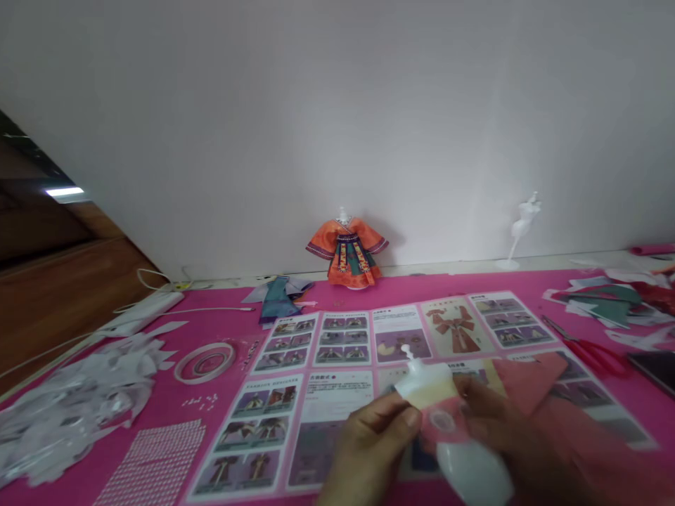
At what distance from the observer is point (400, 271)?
617mm

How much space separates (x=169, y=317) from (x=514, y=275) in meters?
0.85

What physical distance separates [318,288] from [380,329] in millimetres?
227

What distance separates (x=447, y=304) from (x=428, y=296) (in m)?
0.07

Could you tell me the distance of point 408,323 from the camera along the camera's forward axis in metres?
0.41

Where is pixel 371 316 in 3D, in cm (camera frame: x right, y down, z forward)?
(7.3, 17.7, 44.9)

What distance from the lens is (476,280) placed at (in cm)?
51.1

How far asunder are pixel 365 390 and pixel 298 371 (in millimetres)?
110

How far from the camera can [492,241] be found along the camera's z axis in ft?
1.75

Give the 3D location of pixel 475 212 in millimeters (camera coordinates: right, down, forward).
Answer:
(350, -137, 504)

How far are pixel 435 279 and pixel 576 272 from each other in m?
0.36

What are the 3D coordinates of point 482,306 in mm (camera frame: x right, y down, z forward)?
(285, 142, 383)

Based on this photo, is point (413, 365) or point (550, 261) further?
point (550, 261)

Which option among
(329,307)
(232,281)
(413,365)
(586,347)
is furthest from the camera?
(232,281)

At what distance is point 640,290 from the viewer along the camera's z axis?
31.5 cm

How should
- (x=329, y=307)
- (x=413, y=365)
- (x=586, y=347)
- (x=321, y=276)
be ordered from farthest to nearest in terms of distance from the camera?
(x=321, y=276)
(x=329, y=307)
(x=586, y=347)
(x=413, y=365)

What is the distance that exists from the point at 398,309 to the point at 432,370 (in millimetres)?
265

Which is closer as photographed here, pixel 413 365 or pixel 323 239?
pixel 413 365

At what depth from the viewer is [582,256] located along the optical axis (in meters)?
0.52

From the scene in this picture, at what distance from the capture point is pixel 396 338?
0.39 metres

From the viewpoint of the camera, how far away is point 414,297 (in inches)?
19.31

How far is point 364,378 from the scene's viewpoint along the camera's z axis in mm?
328

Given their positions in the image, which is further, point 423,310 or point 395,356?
point 423,310
